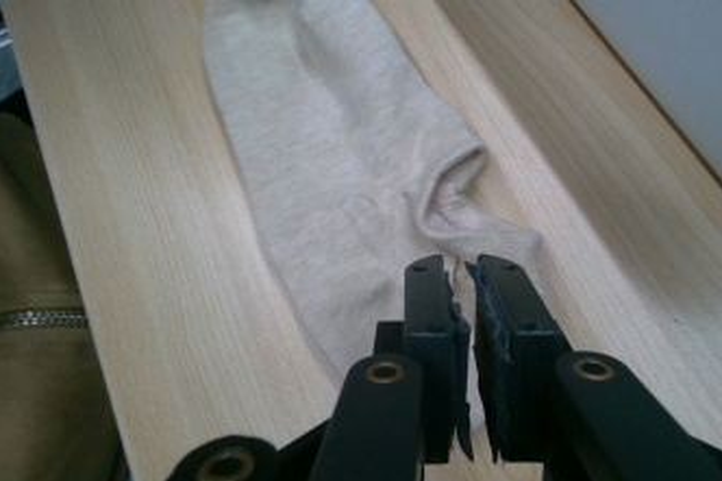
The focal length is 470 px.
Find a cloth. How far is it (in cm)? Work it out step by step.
Pixel: (362, 155)
Edge pixels: (251, 209), (445, 102)
Apparent size = √((445 - 251)² + (209 - 102)²) = 222 px
True size ≈ 8.4 cm
Depth = focal length × true size / apparent size = 470 × 8.4 / 222 = 17.8 cm
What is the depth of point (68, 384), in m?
0.187
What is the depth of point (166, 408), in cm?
16.2
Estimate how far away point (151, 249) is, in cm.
17.9
